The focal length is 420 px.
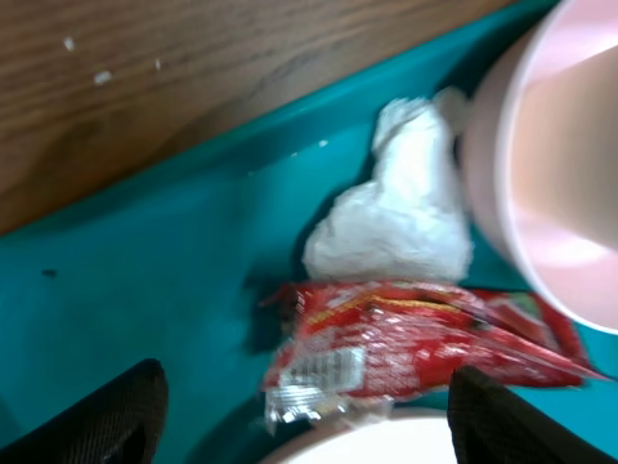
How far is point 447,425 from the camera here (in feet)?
0.555

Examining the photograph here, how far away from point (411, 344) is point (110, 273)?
4.35 inches

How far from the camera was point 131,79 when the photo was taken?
0.141m

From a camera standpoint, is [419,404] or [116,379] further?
[419,404]

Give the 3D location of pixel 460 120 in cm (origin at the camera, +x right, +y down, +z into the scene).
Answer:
(5.4, -4.0, 15.0)

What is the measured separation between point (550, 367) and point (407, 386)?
0.055 meters

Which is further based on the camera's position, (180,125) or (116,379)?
(180,125)

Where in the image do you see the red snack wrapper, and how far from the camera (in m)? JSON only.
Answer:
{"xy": [412, 342], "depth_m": 0.147}

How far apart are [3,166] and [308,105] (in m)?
0.105

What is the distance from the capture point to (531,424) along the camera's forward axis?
0.214 feet

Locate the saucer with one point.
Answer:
(591, 279)

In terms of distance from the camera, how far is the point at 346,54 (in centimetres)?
15.1

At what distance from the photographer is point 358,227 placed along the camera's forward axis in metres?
0.147

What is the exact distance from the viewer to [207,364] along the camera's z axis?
16.3cm

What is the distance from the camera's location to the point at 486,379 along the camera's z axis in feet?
0.272

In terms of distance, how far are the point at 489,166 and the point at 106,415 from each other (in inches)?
4.59

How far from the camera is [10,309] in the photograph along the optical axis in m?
0.145

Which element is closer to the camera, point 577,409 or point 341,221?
point 341,221

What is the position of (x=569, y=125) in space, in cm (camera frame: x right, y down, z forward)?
(7.2, -3.0, 11.5)
